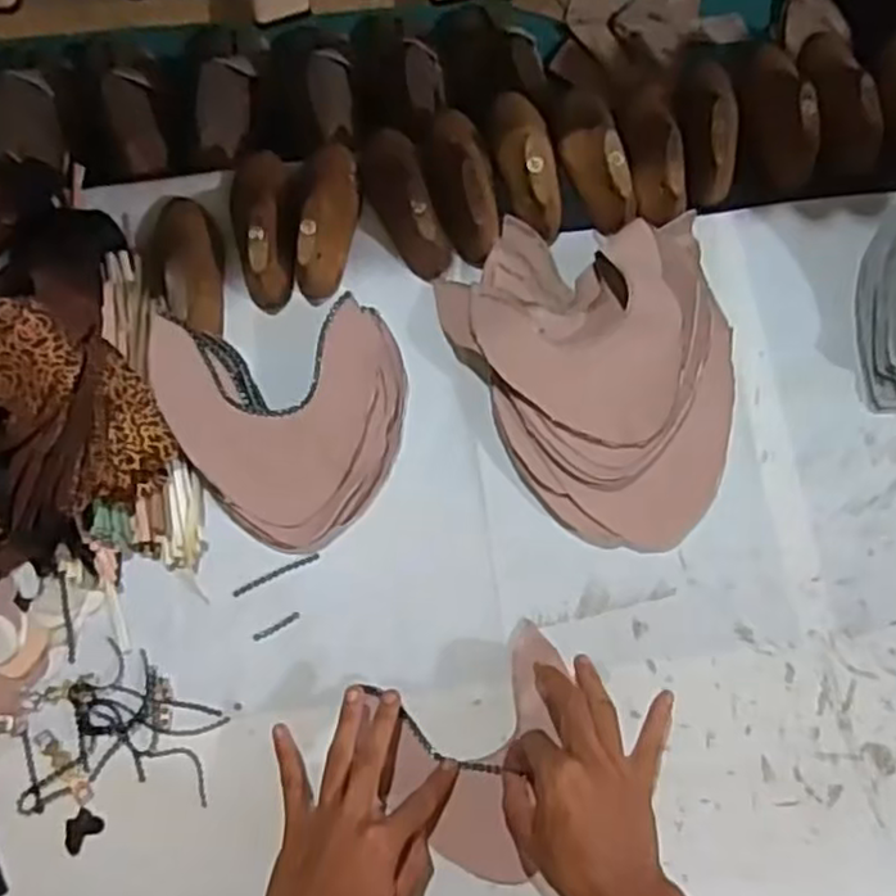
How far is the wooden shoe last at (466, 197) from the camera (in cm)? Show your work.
Opposite edges: (444, 108), (480, 267)
Physical span ≈ 13.5 cm
Span in pixels = √((480 - 444)² + (267 - 108)²) = 163 px
Focal length ≈ 840 px
Depth = focal length × physical span / span in pixels = 840 × 13.5 / 163 = 69.6 cm
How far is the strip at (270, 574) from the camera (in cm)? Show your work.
Opposite edges: (231, 595), (318, 554)
Physical span ≈ 7.4 cm
Span in pixels = √((318 - 231)² + (595 - 554)²) = 96 px
Depth = focal length × physical span / span in pixels = 840 × 7.4 / 96 = 64.8 cm
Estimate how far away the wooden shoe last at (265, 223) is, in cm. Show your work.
Opposite edges: (260, 150), (268, 314)
Physical span ≈ 13.5 cm
Span in pixels = √((268 - 260)² + (314 - 150)²) = 164 px
Depth = focal length × physical span / span in pixels = 840 × 13.5 / 164 = 69.1 cm
